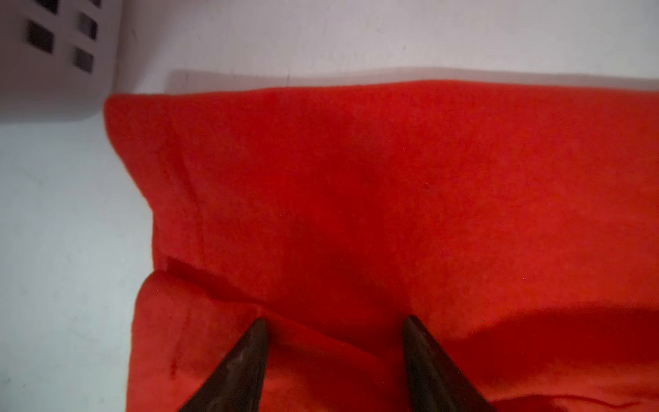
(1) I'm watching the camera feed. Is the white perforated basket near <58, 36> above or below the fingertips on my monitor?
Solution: above
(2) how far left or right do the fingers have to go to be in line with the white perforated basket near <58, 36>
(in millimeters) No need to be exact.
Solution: 80 mm left
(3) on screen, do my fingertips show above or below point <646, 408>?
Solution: above
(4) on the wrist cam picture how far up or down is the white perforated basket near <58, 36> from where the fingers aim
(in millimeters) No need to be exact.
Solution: 98 mm up
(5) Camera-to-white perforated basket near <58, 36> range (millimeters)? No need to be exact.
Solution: ~69 mm
